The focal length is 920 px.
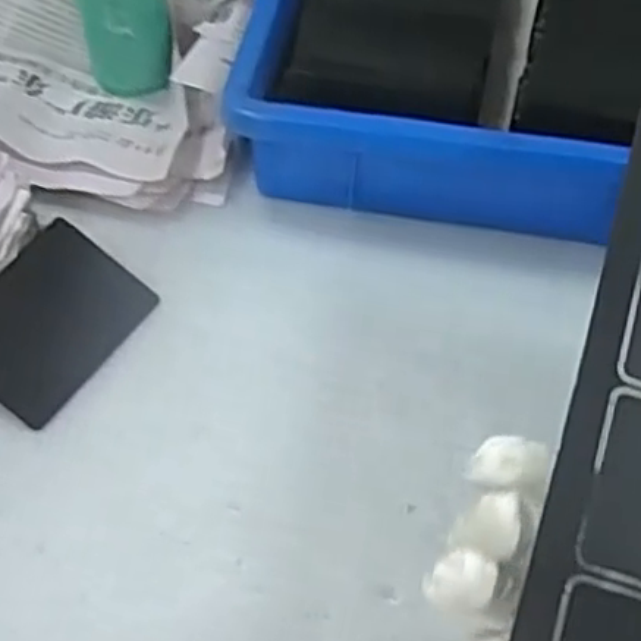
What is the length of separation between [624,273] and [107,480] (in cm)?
20.7

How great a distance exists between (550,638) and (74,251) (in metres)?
0.263

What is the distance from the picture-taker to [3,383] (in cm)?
37.5

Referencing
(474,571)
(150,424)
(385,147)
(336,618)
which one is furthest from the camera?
(385,147)

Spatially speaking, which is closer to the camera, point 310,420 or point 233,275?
point 310,420

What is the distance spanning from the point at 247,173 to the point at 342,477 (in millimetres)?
166

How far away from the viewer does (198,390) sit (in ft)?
1.274

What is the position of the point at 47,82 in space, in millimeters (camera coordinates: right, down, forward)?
(-140, -121, 479)

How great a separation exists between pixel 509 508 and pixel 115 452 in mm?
174

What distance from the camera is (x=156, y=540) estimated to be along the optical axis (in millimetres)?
345

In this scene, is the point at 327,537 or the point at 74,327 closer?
the point at 327,537

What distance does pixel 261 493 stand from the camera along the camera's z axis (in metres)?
0.363

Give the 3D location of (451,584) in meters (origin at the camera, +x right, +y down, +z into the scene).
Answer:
(0.037, 0.074, 0.253)

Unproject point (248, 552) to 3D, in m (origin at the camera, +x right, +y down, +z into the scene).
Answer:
(-0.028, 0.089, 0.347)

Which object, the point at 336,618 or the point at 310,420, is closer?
the point at 336,618

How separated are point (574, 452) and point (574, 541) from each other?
2.6cm

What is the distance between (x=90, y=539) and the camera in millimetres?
342

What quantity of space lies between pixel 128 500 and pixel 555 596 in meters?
0.173

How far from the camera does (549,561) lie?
255 millimetres

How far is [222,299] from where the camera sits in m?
0.416

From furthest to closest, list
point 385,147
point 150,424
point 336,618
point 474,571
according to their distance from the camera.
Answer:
point 385,147 > point 150,424 > point 336,618 > point 474,571

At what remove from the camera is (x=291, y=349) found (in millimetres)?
404

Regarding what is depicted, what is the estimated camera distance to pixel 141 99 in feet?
1.590
